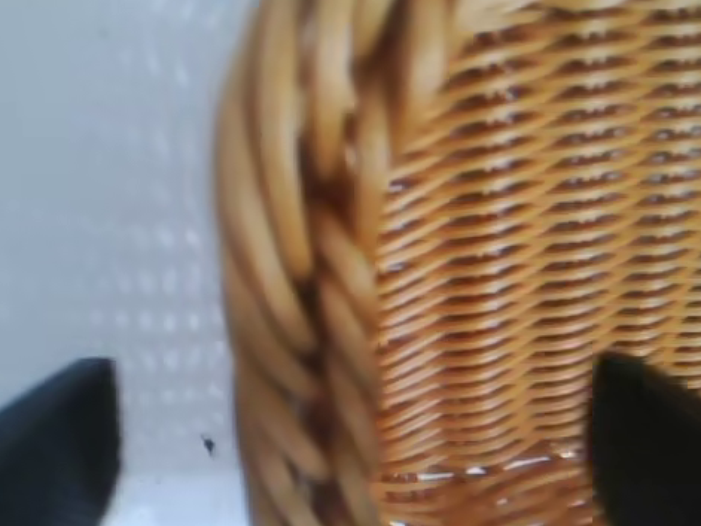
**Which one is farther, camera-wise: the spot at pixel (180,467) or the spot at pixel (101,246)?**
spot at pixel (180,467)

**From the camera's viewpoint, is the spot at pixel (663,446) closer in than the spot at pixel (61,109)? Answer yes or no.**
Yes

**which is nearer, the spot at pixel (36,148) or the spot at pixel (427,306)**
spot at pixel (36,148)

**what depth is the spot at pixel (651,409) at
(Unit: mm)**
102

